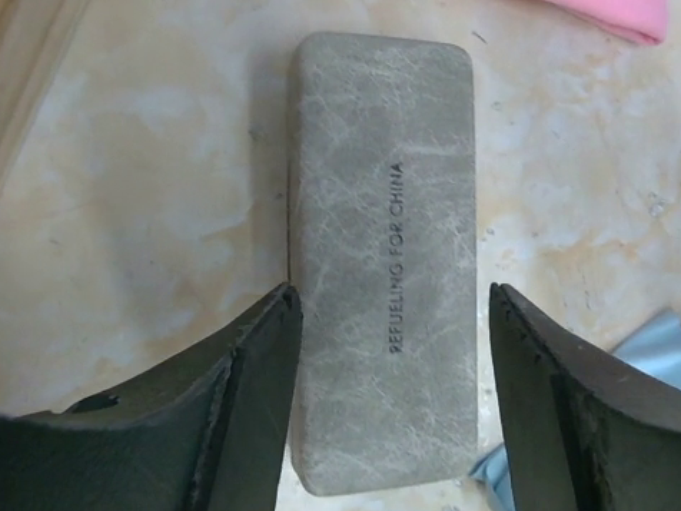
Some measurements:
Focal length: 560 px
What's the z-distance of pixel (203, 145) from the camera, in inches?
8 in.
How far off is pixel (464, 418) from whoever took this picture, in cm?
20 cm.
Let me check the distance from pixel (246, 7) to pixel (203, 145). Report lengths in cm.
6 cm.
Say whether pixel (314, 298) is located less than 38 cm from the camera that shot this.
Yes.
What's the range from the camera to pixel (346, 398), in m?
0.19 m.
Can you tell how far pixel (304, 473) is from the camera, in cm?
19 cm.
